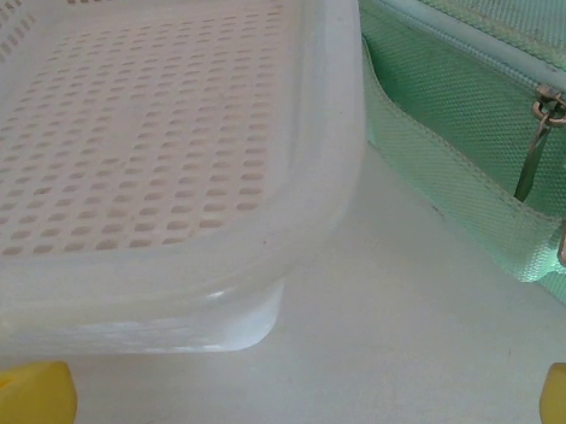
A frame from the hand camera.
How much farther than the spot at pixel (98, 158) is the spot at pixel (164, 13) from the camera? Round it.
0.10 metres.
From this vantage point, how far off is the spot at pixel (357, 334)? Round it.
0.17 metres.
Checking: how far is the spot at pixel (17, 386) from my camera right now? Round it.
0.08 metres.
Estimate depth: the spot at pixel (218, 283). Round it.
0.07 metres.
How far into the scene is the spot at pixel (512, 17), counting from the camera? Round it.
0.14 metres.
What is the distance between the camera and the spot at pixel (147, 276)? Round it.
0.08 metres.
How much distance lies between the spot at pixel (98, 158) and the spot at pixel (218, 283), point to point? Round it.
0.21 metres.
